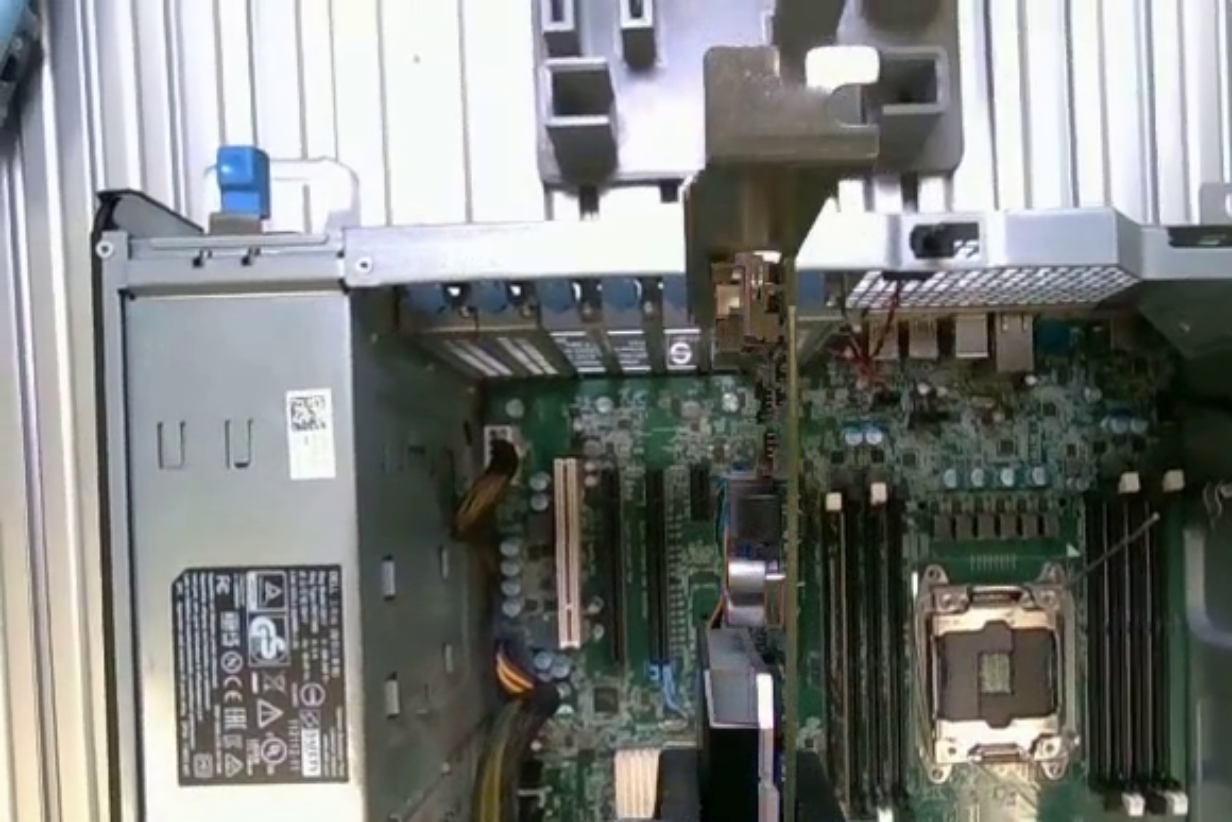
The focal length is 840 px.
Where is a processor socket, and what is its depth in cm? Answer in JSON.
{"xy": [999, 642], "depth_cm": 38.8}
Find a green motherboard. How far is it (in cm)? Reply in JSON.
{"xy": [988, 461], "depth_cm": 38.8}
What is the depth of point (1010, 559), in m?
0.389
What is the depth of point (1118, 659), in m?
0.388
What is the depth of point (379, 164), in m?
0.408
